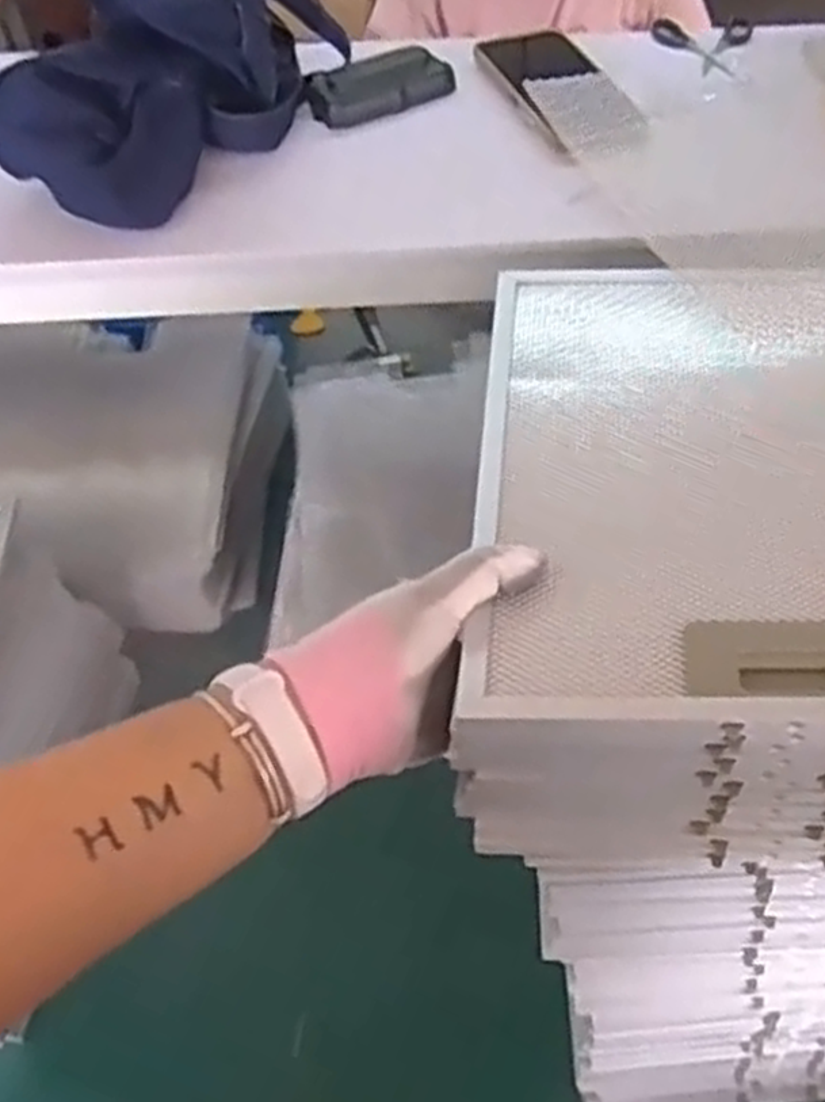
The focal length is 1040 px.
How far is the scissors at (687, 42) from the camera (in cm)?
84.2
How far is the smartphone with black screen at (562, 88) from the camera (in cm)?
78.0
